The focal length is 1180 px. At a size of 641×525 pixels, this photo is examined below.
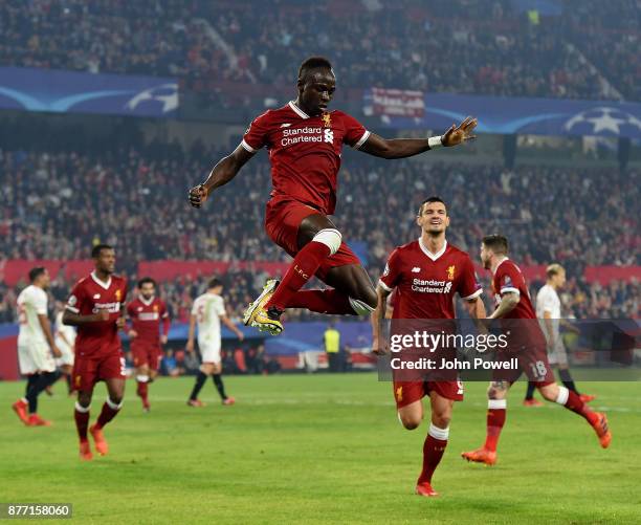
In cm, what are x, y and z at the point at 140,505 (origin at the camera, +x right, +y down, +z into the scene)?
(-152, 205, 999)

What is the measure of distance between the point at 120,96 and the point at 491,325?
33.7m

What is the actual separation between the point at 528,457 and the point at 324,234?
6.34 m

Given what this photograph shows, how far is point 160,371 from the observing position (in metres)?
36.0

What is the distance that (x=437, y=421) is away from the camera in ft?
34.3

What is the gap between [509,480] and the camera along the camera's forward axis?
37.3 feet

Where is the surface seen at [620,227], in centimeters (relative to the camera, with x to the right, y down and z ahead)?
(1241, -143, 4891)

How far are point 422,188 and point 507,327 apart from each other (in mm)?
36633

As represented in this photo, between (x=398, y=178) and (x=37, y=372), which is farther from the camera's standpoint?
(x=398, y=178)

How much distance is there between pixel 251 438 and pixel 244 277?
2342 cm

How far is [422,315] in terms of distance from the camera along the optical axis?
404 inches

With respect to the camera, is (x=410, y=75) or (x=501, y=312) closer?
(x=501, y=312)

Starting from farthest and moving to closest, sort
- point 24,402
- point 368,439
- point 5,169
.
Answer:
point 5,169
point 24,402
point 368,439

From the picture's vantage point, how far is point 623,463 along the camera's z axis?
12523mm

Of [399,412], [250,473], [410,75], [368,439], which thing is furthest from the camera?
[410,75]

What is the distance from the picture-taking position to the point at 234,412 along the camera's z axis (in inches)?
807

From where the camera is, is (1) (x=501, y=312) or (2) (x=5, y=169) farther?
(2) (x=5, y=169)

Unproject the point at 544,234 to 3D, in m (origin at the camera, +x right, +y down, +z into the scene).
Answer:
(8.92, -1.13, 47.16)

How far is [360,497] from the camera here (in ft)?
34.0

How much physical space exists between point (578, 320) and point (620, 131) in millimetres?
15251

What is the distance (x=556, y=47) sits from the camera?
55469 millimetres

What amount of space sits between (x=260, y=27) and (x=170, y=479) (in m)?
40.9

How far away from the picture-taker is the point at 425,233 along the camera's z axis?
10.3 m
